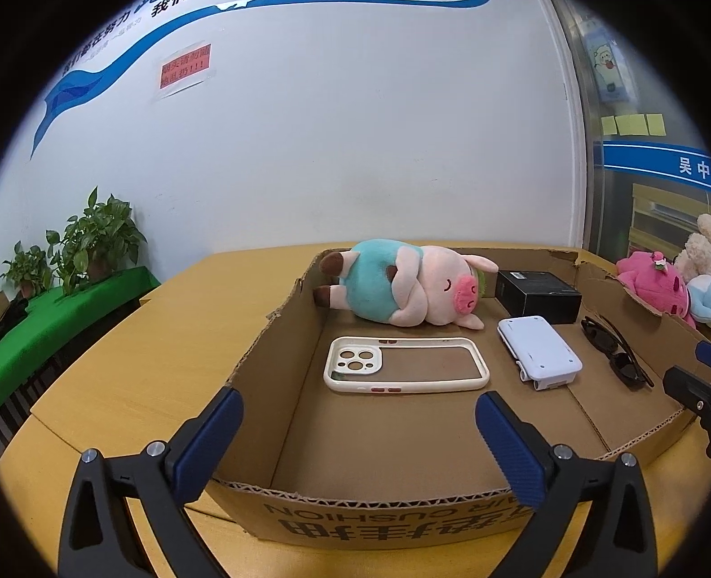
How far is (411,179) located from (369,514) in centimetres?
77.4

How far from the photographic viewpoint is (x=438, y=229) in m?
0.774

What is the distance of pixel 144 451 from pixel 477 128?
35.38 inches

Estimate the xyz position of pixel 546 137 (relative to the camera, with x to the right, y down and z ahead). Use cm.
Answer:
(61.4, -50.7, 63.9)

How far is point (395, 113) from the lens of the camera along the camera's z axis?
654 millimetres

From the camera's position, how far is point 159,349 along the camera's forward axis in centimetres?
29.5

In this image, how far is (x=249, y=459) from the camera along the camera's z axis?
0.119 m

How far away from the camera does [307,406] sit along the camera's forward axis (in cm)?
20.7

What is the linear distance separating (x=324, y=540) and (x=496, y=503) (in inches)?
3.04

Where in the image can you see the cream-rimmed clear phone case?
[406,364]

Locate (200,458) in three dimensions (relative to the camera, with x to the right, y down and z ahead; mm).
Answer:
(-48, 50, 63)

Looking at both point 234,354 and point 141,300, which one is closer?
point 234,354

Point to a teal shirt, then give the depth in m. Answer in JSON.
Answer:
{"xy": [368, 286], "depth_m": 0.284}

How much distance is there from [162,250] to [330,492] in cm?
97.1

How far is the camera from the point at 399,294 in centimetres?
28.0

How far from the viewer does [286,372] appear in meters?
0.197

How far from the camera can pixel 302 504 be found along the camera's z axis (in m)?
0.065

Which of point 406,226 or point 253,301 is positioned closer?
point 253,301

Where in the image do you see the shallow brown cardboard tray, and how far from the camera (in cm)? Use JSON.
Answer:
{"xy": [311, 501], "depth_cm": 6.5}

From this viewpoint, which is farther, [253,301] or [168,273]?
[168,273]
